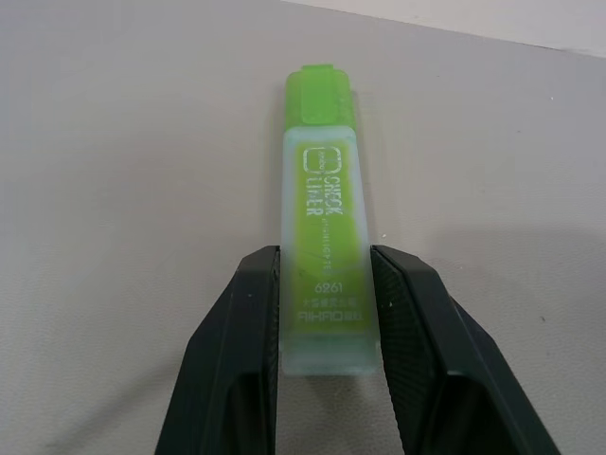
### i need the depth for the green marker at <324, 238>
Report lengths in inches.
3.9in

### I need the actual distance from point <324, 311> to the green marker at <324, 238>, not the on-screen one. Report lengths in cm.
2.0cm

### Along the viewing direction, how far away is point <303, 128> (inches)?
4.9in

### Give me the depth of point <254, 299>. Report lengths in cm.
7.1cm

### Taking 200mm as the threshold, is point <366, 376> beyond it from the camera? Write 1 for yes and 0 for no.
0

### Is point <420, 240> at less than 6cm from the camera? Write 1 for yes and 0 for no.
0

